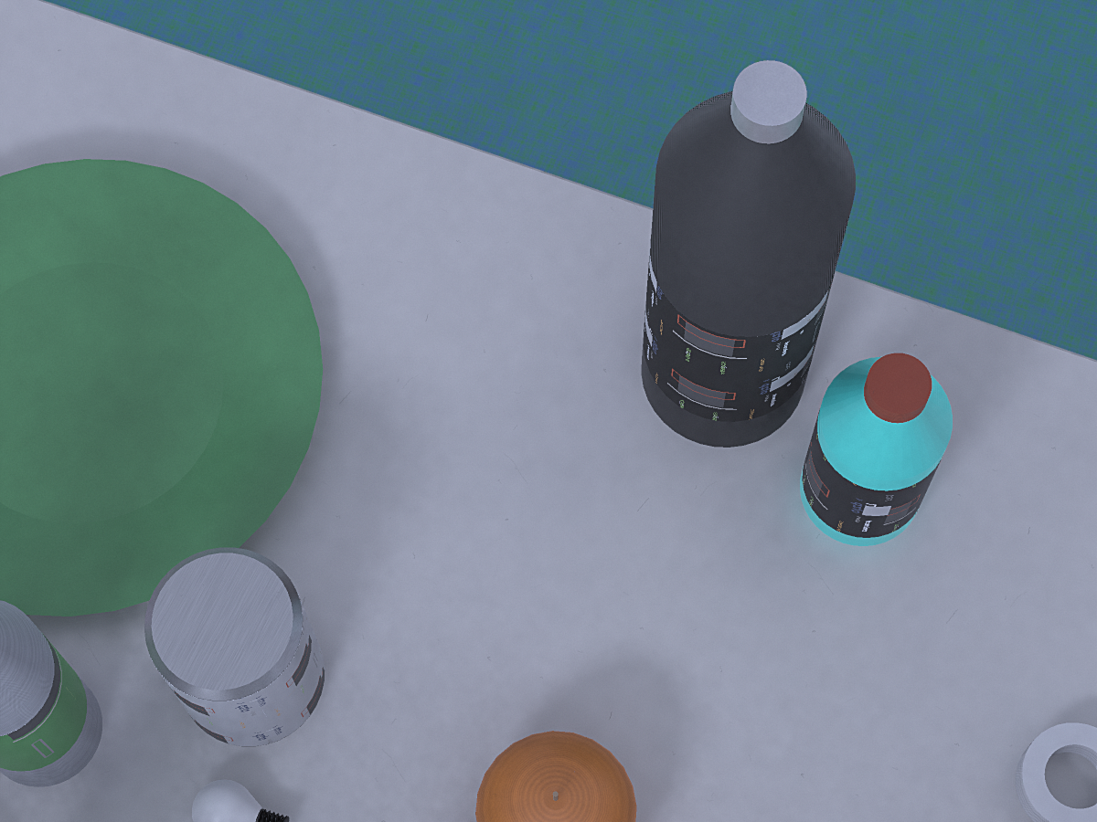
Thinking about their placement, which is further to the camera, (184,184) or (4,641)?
(184,184)

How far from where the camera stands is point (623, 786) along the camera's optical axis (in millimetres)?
1094

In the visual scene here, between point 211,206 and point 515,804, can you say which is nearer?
point 515,804

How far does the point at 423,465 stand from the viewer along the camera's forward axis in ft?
3.969

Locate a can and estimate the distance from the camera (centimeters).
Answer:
(235,646), 106.3 centimeters

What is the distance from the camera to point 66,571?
3.865ft

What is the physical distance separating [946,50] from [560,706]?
40.24 inches

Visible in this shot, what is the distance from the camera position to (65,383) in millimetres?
1224

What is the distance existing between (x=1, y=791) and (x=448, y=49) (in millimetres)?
1017

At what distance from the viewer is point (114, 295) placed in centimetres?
124.1

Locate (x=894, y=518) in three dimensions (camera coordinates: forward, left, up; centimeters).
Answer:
(115.2, -17.4, -5.4)

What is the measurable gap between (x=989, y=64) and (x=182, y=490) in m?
1.046

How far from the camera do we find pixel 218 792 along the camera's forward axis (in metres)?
1.121

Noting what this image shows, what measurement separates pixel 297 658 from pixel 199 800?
0.102 metres

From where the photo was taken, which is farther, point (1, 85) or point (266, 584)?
point (1, 85)

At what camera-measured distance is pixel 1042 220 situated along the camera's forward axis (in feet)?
6.396

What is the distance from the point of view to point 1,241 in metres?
1.245

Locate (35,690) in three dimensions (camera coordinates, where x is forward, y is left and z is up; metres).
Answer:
(1.030, 0.231, -0.126)
